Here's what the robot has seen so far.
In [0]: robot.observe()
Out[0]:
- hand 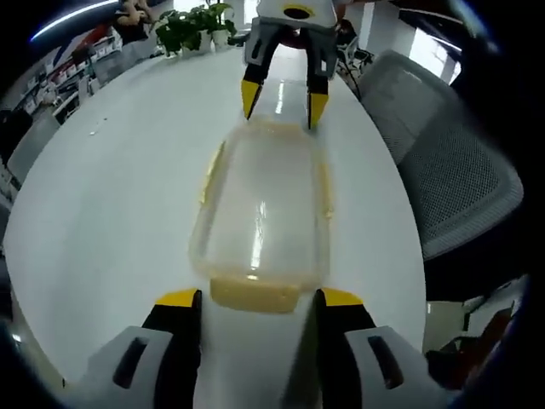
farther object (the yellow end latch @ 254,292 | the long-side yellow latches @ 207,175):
the long-side yellow latches
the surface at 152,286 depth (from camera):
11.7cm
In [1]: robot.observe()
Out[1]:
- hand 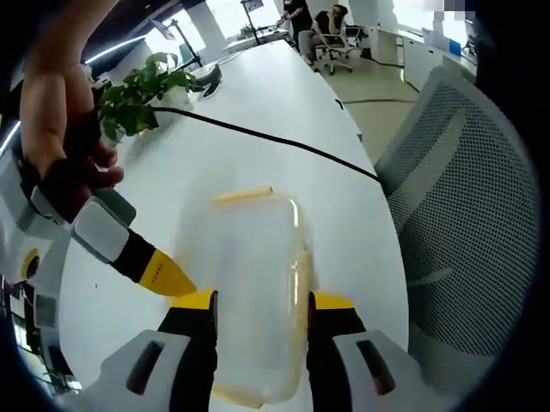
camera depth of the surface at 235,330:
16.8cm
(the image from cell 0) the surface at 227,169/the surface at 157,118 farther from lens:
the surface at 157,118
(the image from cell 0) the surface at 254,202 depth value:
16.2cm
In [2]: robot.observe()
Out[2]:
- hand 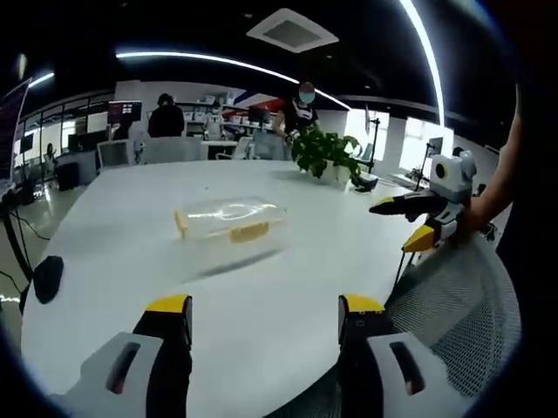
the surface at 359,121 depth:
494.4cm
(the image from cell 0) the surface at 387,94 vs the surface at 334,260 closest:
the surface at 334,260
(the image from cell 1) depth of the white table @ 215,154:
34.0cm
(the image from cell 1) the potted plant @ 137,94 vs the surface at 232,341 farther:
the potted plant @ 137,94
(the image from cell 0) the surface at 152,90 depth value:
32.9cm
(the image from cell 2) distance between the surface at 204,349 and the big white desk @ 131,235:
27.8cm
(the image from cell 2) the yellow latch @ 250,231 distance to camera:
26.1cm
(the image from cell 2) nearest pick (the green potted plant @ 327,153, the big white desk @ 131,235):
the big white desk
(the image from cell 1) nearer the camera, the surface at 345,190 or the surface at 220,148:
the surface at 345,190
